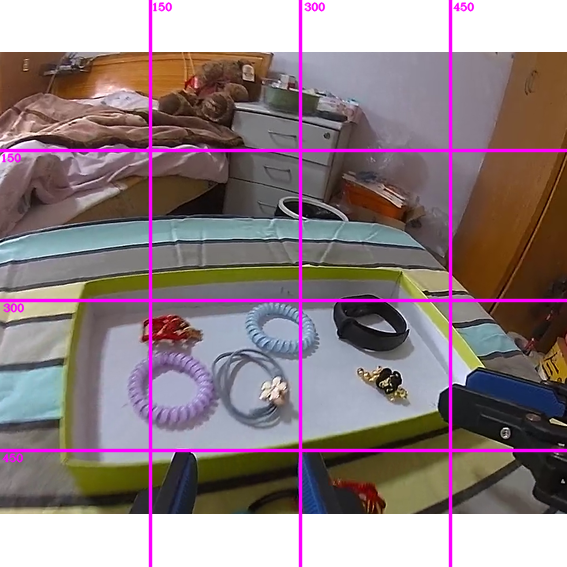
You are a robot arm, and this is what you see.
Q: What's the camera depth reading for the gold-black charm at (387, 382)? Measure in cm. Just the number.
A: 22.9
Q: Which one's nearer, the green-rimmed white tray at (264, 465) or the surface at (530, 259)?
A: green-rimmed white tray at (264, 465)
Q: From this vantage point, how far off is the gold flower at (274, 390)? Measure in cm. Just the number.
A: 19.9
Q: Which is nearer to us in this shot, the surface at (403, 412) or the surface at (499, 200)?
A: surface at (403, 412)
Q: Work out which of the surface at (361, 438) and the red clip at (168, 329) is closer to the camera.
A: surface at (361, 438)
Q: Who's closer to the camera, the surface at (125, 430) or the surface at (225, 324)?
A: surface at (125, 430)
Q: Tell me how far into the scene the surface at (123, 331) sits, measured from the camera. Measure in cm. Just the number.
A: 23.7
